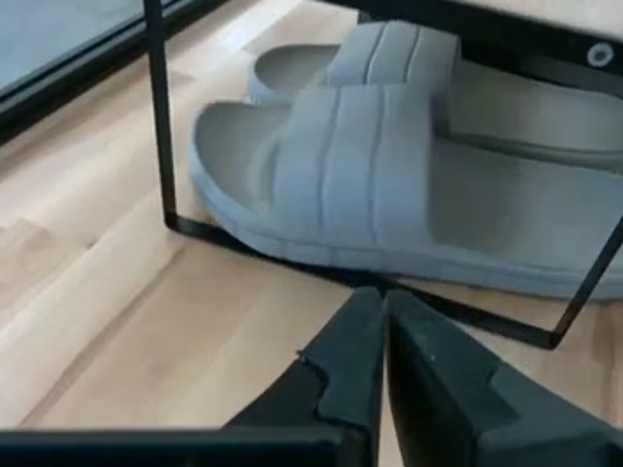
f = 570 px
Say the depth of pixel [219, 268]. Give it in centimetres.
28.3 cm.
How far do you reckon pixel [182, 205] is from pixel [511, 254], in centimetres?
17.1 cm.
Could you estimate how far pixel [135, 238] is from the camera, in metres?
0.292 m.
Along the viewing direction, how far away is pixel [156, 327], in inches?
10.1 in.
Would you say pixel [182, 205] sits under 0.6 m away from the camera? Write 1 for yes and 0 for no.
1
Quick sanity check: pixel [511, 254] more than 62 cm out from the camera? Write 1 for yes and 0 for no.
0
